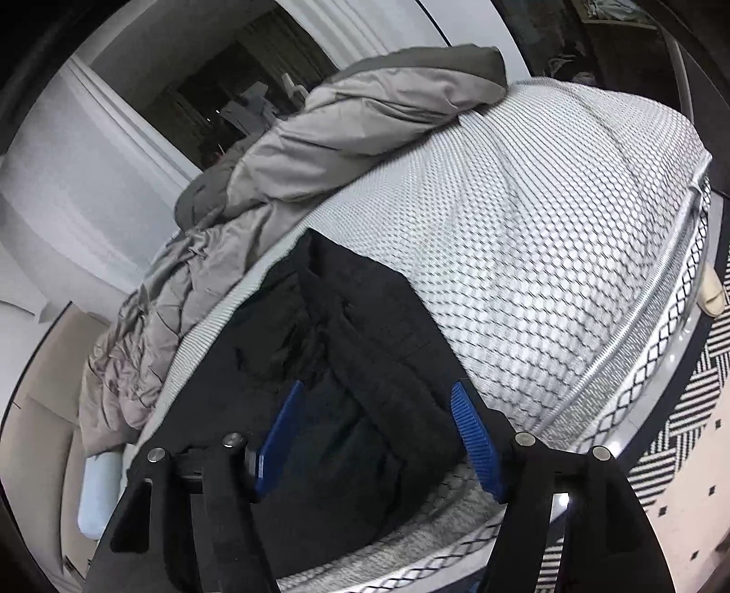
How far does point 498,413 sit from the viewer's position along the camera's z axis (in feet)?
0.294

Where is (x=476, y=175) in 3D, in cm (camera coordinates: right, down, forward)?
(11.6, -15.1, 28.4)

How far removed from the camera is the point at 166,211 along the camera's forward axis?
4.497ft

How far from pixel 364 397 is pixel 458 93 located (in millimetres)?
458

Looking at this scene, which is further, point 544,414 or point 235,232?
point 235,232

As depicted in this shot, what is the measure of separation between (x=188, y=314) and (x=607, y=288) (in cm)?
89.2

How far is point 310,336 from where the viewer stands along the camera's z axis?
0.265 meters

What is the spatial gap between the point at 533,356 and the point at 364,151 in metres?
0.451

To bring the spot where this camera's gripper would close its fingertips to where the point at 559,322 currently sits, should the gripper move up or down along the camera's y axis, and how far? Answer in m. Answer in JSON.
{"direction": "up", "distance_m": 0.027}

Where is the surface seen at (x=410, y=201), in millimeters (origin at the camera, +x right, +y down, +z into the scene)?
(46, -137, 344)

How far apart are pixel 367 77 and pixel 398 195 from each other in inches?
10.15

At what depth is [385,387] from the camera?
182mm

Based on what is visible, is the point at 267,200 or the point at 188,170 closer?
the point at 267,200

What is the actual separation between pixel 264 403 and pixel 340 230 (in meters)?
0.278

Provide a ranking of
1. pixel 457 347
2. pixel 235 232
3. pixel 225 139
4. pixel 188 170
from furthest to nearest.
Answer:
pixel 225 139 > pixel 188 170 > pixel 235 232 > pixel 457 347

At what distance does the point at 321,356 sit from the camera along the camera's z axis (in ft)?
0.792

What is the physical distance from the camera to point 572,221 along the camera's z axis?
0.174 meters

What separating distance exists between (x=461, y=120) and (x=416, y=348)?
1.285 feet

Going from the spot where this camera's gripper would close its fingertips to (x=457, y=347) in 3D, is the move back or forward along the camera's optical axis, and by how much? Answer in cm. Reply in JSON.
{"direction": "forward", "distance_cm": 5.7}

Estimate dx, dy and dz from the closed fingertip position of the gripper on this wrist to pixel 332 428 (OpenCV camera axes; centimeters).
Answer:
(-3.1, 4.9, 5.8)

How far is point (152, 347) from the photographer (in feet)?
2.233

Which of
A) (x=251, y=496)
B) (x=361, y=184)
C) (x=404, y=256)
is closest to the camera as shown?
(x=251, y=496)

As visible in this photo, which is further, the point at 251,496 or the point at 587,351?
the point at 587,351

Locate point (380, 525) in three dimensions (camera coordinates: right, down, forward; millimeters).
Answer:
(4, 128, 131)

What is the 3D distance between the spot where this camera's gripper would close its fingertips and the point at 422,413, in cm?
4.5

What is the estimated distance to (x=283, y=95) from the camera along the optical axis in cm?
277.2

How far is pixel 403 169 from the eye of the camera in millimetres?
417
